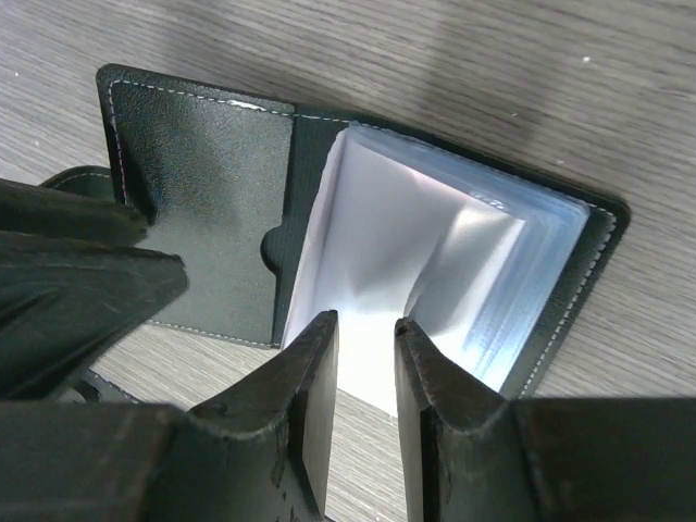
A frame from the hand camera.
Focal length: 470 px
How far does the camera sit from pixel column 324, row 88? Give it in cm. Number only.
14.7

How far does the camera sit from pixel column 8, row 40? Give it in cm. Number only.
20.2

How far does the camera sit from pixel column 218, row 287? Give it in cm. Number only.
18.0

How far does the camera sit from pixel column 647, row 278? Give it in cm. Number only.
12.7

